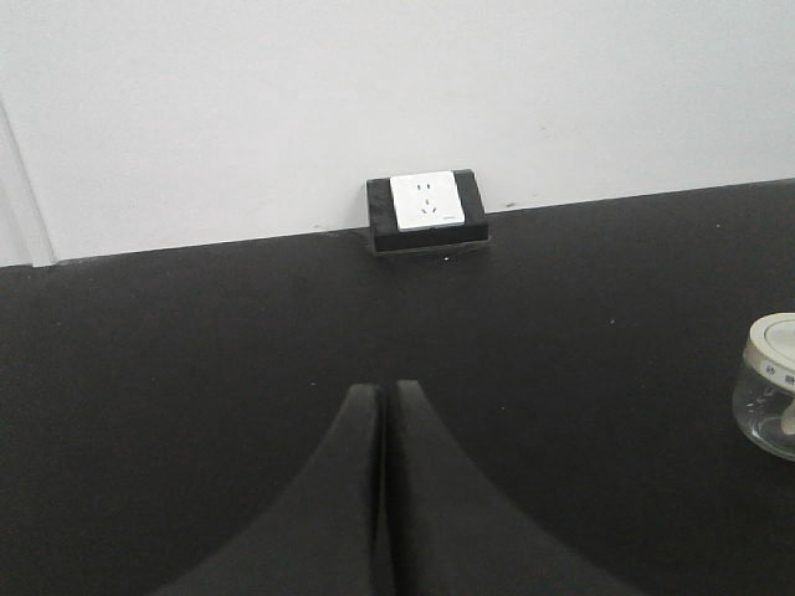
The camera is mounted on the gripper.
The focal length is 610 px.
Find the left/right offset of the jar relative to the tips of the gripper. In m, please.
0.259m right

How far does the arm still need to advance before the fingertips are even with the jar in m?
0.243m

